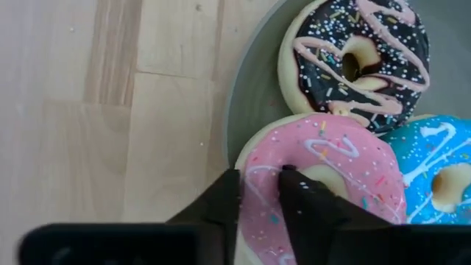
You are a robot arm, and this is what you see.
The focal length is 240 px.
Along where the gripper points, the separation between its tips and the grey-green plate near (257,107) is 41mm.
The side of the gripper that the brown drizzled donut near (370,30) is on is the right.
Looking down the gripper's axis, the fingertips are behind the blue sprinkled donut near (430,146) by 14mm.
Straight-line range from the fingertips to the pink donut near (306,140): 28mm.
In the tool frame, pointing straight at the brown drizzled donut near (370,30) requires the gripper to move up.
